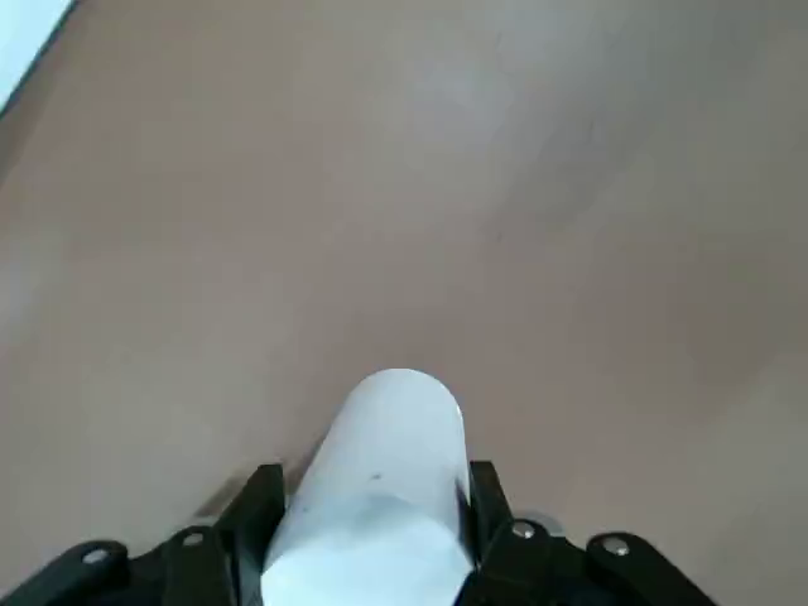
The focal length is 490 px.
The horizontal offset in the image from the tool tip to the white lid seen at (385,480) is 4 mm to the right.
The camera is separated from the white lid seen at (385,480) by 120 mm.
